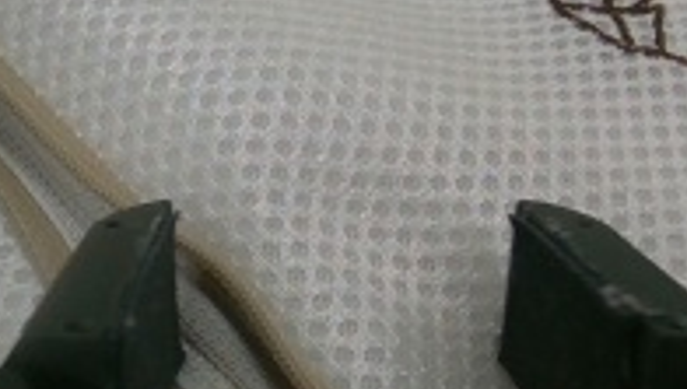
[request] From where the camera stands, is point (x=502, y=36) or point (x=608, y=233) closer?
[reply] point (x=608, y=233)
[request] From where the camera stands, is point (x=148, y=54) or the zipper located at (x=236, y=303) closer?
[reply] zipper located at (x=236, y=303)
[request] From where the camera stands, is point (x=103, y=205) or point (x=608, y=271) closer?
[reply] point (x=608, y=271)
[request] From where the camera stands, is point (x=597, y=75) or point (x=96, y=40) closer?
[reply] point (x=96, y=40)
[request] Please give distance of the zipper located at (x=236, y=303) from point (x=597, y=75). Measure in inches. Roughly is fine. Leave out the unit.
[reply] 3
[request] Checking: how far is point (x=502, y=36) from point (x=608, y=271)? Measure in inches. Roughly is fine. Leave out the unit.
[reply] 3
